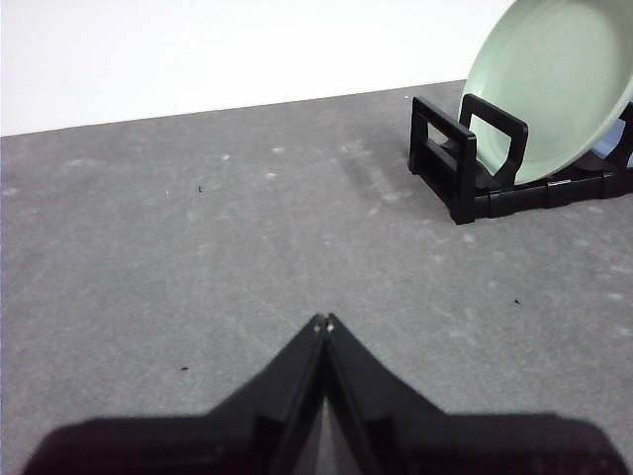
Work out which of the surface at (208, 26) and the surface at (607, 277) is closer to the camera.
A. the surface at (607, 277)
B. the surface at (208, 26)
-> A. the surface at (607, 277)
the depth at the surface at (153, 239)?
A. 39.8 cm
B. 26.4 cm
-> A. 39.8 cm
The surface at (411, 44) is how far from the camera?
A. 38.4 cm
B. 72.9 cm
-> B. 72.9 cm
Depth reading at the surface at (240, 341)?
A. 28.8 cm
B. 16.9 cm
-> A. 28.8 cm
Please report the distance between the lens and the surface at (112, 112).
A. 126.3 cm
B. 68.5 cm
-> B. 68.5 cm
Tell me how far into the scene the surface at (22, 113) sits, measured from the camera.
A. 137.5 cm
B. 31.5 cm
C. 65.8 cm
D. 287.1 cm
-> C. 65.8 cm
